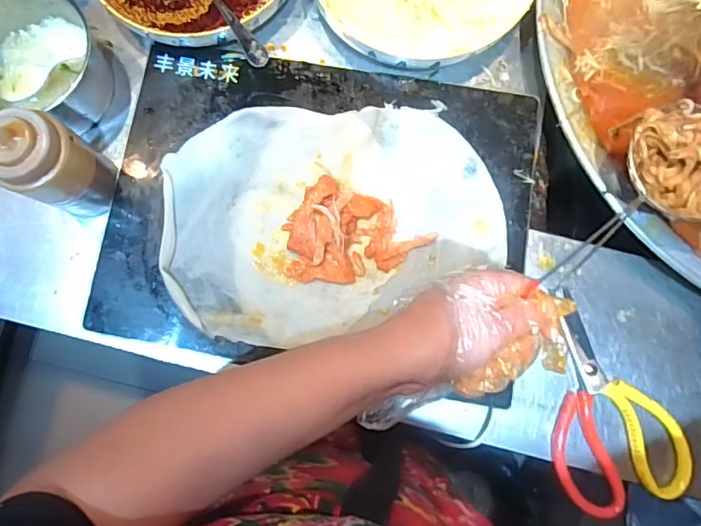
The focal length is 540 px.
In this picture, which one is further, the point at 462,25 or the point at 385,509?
the point at 462,25

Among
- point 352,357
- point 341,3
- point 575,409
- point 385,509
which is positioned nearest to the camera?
point 352,357

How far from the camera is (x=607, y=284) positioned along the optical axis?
0.567 metres

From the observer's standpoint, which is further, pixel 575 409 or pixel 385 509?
pixel 575 409

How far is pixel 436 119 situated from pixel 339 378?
0.302m

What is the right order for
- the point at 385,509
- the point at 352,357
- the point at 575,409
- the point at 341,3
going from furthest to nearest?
the point at 575,409, the point at 341,3, the point at 385,509, the point at 352,357

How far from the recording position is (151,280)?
512 mm

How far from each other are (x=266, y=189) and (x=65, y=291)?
229 mm

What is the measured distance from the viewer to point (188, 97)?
520 mm

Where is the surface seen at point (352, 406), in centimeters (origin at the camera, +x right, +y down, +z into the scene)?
(-0.1, 8.5, 35.0)

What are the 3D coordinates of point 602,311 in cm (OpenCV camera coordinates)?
(23.8, 4.1, 56.3)

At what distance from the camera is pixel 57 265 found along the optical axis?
52.3cm

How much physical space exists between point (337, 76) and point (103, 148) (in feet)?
0.857

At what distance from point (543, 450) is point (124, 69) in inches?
22.21

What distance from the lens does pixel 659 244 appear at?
0.513 meters

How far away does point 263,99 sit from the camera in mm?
525

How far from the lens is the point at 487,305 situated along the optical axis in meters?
0.349

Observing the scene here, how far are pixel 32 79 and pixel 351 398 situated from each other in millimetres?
460

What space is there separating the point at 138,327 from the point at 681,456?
50.3 centimetres

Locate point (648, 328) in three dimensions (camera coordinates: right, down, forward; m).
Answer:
(0.282, 0.057, 0.571)

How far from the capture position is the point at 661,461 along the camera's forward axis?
1.785ft

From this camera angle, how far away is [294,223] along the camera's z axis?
0.504m
